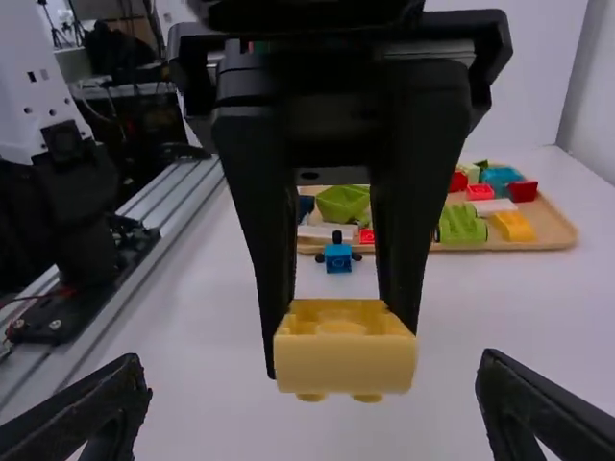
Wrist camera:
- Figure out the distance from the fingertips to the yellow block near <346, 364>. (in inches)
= 0.6
